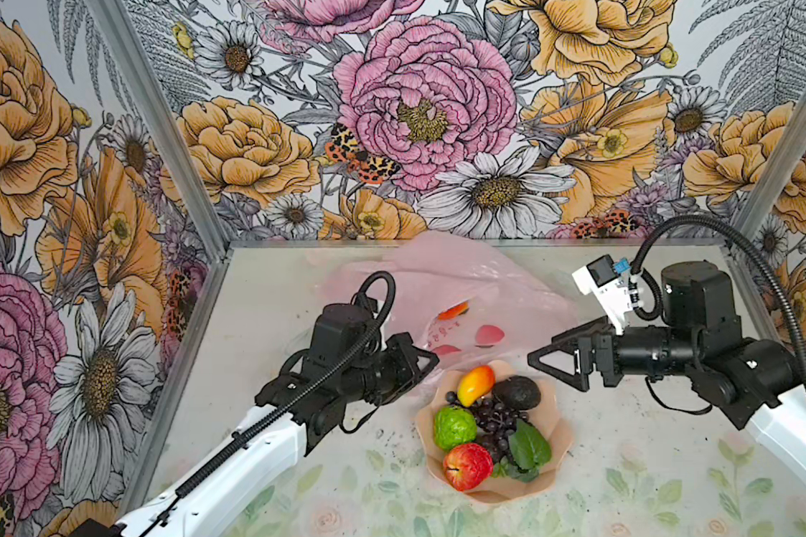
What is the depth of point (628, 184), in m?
1.173
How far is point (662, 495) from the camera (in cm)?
87.5
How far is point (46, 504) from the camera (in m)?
0.747
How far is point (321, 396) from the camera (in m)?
0.601
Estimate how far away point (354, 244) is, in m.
1.288
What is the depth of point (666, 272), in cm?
59.3
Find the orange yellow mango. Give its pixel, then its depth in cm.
(476, 383), 92.0 cm
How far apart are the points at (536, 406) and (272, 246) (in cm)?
73.5
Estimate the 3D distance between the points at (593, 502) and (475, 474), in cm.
21.1
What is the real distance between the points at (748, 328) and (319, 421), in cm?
90.4
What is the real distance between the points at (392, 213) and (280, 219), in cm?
25.9
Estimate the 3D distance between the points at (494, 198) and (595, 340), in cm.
64.0
